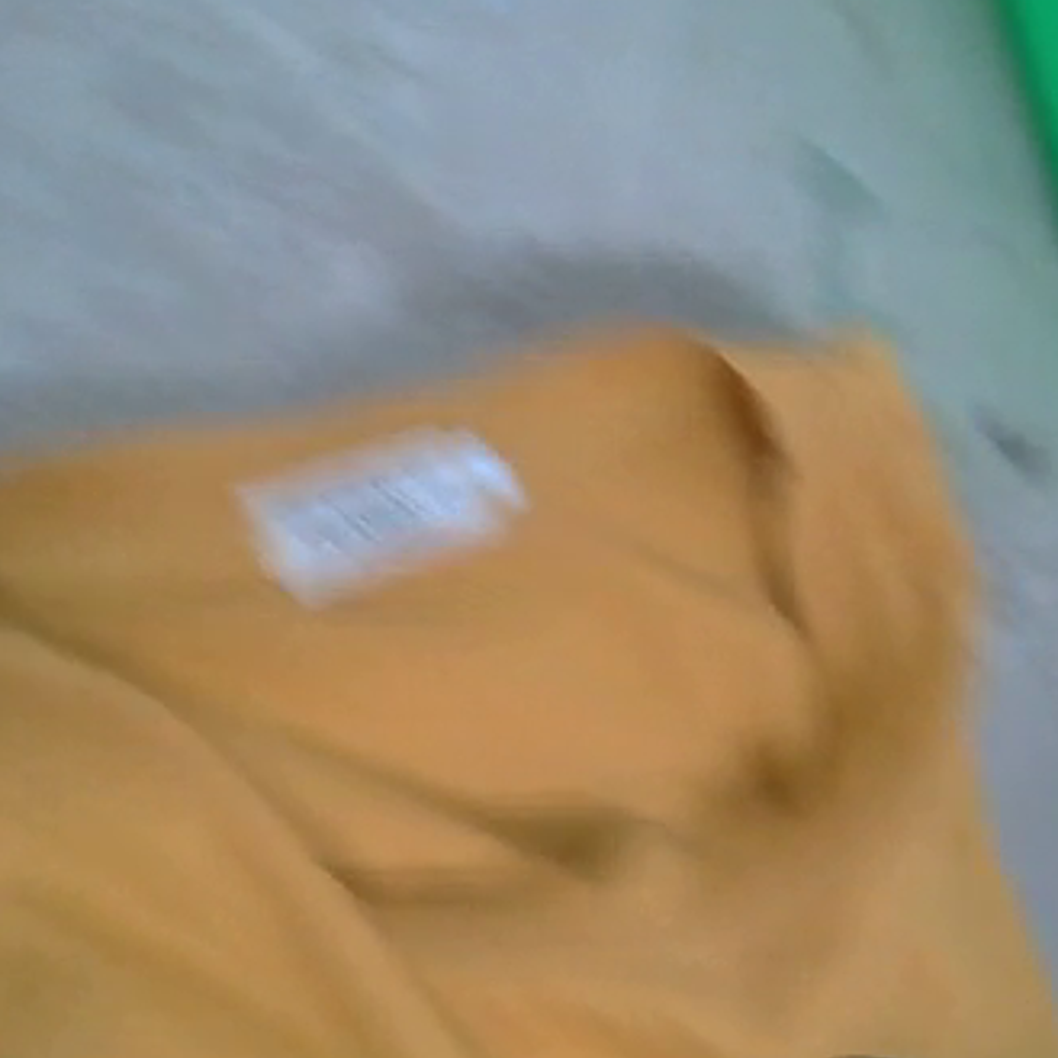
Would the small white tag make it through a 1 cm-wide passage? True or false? false
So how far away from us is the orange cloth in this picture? 18 cm
